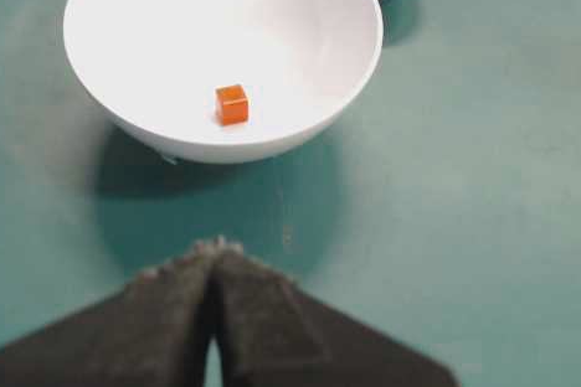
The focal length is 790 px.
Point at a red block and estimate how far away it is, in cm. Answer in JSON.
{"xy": [231, 103], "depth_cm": 31.9}
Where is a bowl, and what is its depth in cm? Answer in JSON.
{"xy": [160, 20], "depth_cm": 34.4}
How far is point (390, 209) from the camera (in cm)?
31.5
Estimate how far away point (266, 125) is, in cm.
32.6
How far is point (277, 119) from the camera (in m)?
0.326
